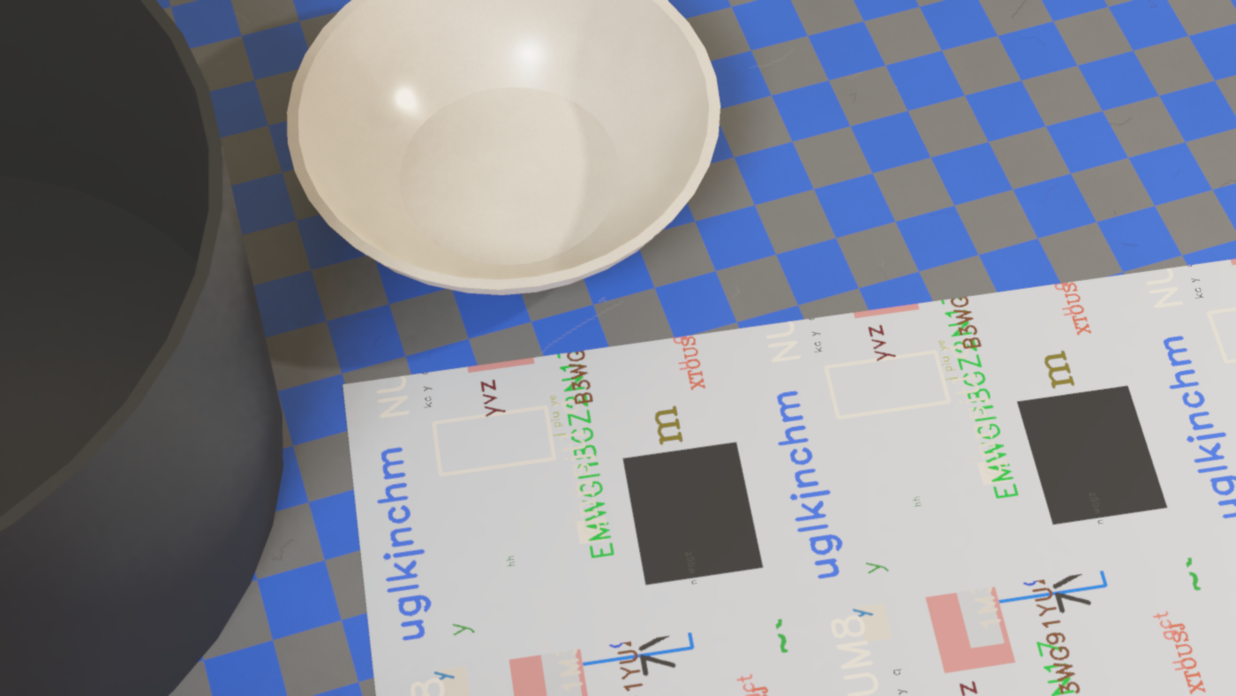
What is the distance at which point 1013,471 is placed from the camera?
1.918 feet

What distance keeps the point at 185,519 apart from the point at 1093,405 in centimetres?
23.9

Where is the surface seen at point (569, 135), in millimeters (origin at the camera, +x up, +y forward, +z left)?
(60, 640, 14)

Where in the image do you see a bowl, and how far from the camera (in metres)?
[502,134], 0.641 metres

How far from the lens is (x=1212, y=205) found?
2.062 ft

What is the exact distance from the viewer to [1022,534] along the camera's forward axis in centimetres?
57.5

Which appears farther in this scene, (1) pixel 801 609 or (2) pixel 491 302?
(2) pixel 491 302

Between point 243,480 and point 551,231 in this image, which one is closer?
point 243,480

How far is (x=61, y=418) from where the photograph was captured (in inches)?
23.35

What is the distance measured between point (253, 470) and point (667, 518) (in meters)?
0.106

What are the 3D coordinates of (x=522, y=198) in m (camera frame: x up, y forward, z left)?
(0.042, 0.629, 0.027)

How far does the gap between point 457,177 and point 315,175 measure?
0.152ft

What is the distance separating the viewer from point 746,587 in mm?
568

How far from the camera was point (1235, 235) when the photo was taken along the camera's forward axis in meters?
0.623

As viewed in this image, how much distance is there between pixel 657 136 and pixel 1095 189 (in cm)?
12.3

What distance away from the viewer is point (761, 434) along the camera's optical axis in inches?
23.29

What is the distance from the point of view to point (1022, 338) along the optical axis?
1.988ft
